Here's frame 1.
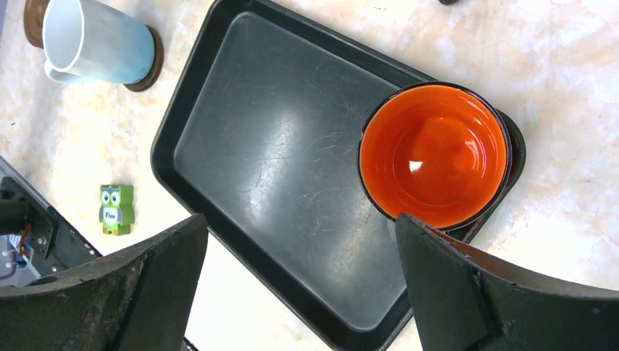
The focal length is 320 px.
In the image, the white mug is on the left.
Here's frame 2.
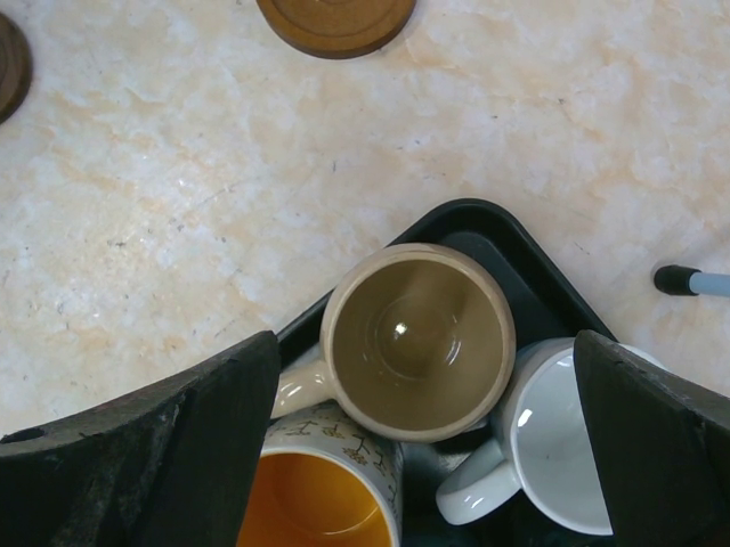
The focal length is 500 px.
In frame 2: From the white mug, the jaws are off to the left as seen in the photo.
